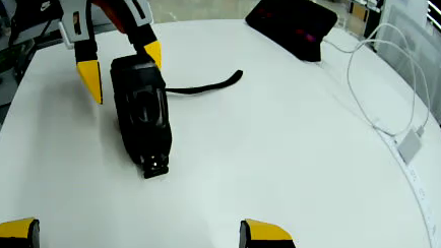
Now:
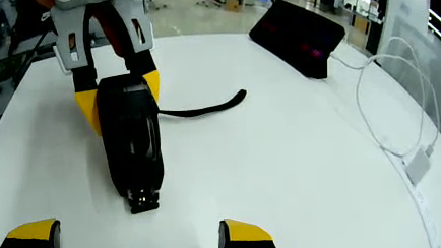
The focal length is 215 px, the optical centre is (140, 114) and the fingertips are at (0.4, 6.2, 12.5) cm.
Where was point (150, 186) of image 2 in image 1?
[160, 152]
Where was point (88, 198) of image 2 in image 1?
[102, 168]
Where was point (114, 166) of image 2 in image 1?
[126, 134]
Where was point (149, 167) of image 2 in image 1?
[159, 134]
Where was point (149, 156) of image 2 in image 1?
[159, 124]
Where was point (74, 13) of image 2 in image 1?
out of view
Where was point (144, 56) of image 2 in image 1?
[146, 29]
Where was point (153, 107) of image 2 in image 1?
[161, 81]
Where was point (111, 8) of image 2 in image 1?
out of view
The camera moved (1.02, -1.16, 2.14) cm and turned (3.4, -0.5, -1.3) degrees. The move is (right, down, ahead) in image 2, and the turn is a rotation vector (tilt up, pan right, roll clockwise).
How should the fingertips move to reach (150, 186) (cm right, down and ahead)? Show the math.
Same point in image 1: (160, 152)
Lens distortion: too large to triangulate
Depth ≈ 16.7 cm
Right of the camera ≈ 0.9 cm
Down from the camera ≈ 5.9 cm
Offset = (right, down, depth) − fingertips = (0.9, 5.9, 16.7) − (0.4, 6.2, 12.5) = (0.5, -0.3, 4.2) cm
Between the fingers? no
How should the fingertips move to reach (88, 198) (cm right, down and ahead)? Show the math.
Same point in image 1: (102, 168)
Lens distortion: too large to triangulate
Depth ≈ 18.5 cm
Right of the camera ≈ -4.8 cm
Down from the camera ≈ 7.8 cm
Offset = (right, down, depth) − fingertips = (-4.8, 7.8, 18.5) − (0.4, 6.2, 12.5) = (-5.2, 1.6, 6.0) cm
Between the fingers? no
